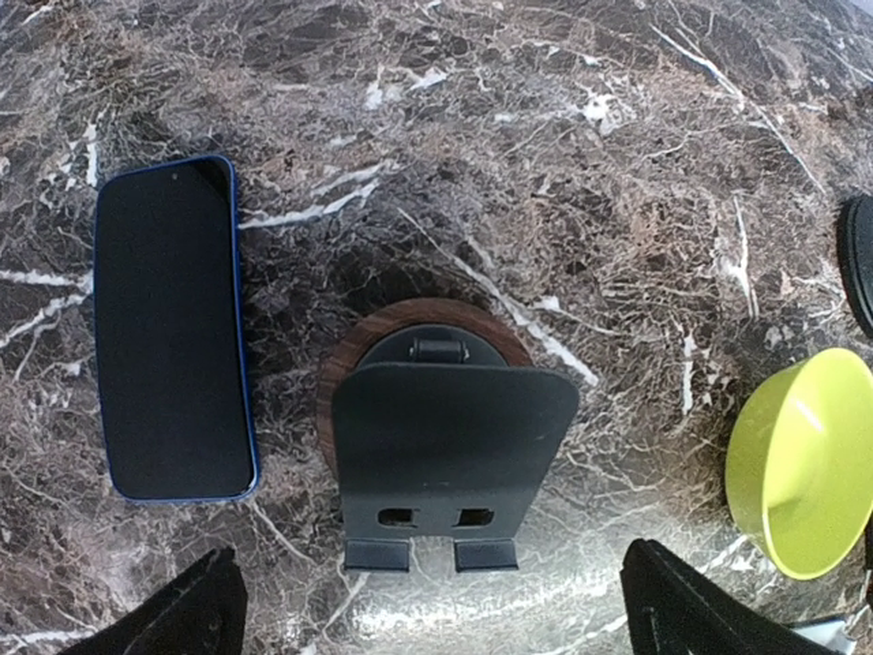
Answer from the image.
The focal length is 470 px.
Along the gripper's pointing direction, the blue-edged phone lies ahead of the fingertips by 9.9 cm.
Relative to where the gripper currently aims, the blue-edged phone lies 11.1 cm left and 1.6 cm up.
